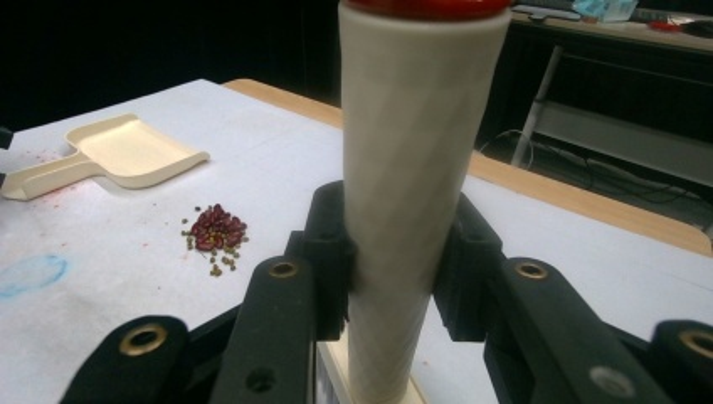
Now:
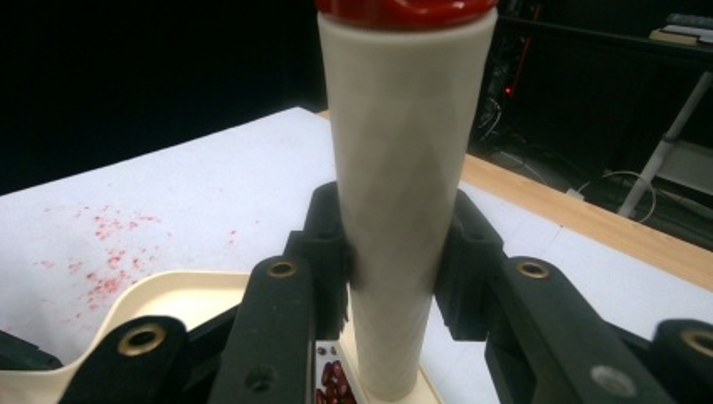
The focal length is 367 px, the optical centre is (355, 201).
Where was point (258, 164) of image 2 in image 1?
[164, 119]
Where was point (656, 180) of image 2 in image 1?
[534, 135]
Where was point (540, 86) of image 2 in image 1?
hidden
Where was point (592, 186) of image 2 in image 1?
[490, 145]
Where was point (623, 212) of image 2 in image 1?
[514, 165]
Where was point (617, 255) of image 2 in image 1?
hidden
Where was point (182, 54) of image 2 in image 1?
[99, 43]
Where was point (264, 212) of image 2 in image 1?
[168, 148]
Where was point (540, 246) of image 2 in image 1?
hidden
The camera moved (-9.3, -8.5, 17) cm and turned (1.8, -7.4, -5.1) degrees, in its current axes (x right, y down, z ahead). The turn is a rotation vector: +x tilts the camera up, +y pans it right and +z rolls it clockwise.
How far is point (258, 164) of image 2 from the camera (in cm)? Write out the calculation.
In image 1: (164, 119)
Lens distortion: small
With the camera's turn undone = (164, 119) rotated by (-1.8, 7.4, 5.1) degrees = (229, 122)
Disparity in y = 122 - 164 = -42 px
Pixels from centre = 122 - 201 = -79 px
Depth = (focal length * move down - pixels from centre * move ahead) / disparity = (367 * (-8.5) - (-79) * 17) / (-42) = (-3119.5 - (-1343)) / (-42) = -1776.5 / (-42) = 42.3 cm
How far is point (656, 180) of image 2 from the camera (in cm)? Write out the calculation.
In image 1: (534, 135)
Lens distortion: small
With the camera's turn undone = (534, 135) rotated by (-1.8, 7.4, 5.1) degrees = (601, 162)
Disparity in x = 601 - 656 = -55 px
Pixels from centre = 601 - 355 = 246 px
Depth = (focal length * move right - pixels from centre * move ahead) / disparity = (367 * (-9.3) - 246 * 17) / (-55) = (-3413.1 - 4182) / (-55) = -7595.1 / (-55) = 138.1 cm
